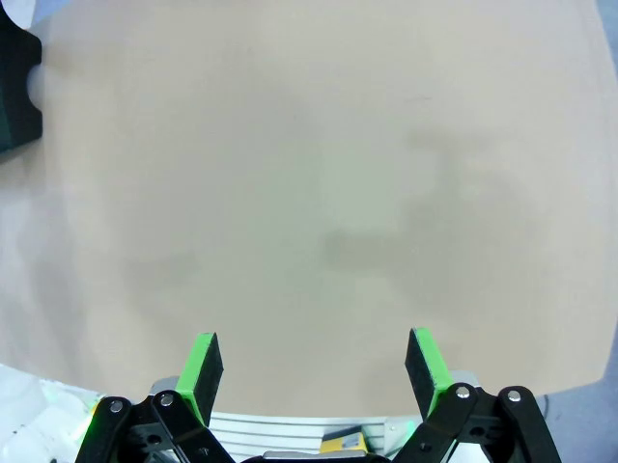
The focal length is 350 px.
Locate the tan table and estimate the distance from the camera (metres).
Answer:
(319, 192), 0.334 metres

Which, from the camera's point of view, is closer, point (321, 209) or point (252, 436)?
point (321, 209)

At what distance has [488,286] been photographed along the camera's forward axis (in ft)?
1.062

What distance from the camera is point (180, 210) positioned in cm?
36.0

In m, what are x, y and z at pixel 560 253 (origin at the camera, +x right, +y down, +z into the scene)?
(0.265, 0.016, 0.304)

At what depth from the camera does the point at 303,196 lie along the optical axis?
13.26 inches

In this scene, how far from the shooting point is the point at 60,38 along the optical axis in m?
0.346

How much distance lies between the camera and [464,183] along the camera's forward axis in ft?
1.018

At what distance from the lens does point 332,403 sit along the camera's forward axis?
375 millimetres

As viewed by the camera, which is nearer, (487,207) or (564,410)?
(487,207)

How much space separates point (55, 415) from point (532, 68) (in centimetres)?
100.9

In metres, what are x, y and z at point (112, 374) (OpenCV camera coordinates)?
(-0.284, 0.197, 0.425)

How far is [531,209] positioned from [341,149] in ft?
0.661

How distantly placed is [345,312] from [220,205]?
167mm

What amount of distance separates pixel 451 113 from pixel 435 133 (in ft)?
0.085

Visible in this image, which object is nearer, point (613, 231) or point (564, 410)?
point (613, 231)

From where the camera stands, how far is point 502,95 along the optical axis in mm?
288

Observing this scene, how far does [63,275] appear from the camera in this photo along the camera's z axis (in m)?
0.408
